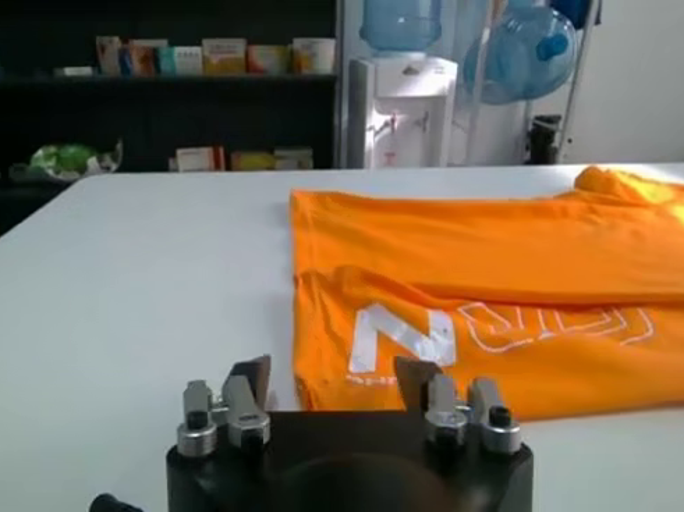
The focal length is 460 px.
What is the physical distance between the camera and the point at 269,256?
384 mm

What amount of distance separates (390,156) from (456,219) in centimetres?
117.0

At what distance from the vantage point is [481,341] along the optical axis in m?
0.28

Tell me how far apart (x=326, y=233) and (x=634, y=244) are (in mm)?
271

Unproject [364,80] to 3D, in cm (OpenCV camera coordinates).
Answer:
(6.9, -55.9, 146.4)

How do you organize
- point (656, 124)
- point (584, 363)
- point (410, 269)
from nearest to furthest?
point (584, 363), point (410, 269), point (656, 124)

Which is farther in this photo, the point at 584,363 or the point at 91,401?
the point at 584,363

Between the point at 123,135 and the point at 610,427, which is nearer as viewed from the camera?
the point at 610,427

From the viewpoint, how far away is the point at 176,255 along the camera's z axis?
38.3 centimetres

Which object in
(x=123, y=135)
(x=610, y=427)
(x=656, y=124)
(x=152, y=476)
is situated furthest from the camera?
(x=656, y=124)

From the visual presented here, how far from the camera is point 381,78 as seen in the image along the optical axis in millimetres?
1443

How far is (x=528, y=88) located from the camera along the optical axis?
1515 millimetres

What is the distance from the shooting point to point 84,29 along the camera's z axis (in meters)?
1.58

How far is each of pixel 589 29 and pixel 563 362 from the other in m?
1.61

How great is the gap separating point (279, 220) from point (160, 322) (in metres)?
0.19

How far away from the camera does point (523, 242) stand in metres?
0.41

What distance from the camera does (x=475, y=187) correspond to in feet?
1.85

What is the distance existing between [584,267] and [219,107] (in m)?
1.62

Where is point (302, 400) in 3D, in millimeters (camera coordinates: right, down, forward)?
(-20, 74, 234)

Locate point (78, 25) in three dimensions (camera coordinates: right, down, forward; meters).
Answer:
(-0.941, -0.824, 1.569)

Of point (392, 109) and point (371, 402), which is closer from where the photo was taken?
point (371, 402)

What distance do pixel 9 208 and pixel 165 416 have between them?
2.00m

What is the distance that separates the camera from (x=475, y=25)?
1519 mm
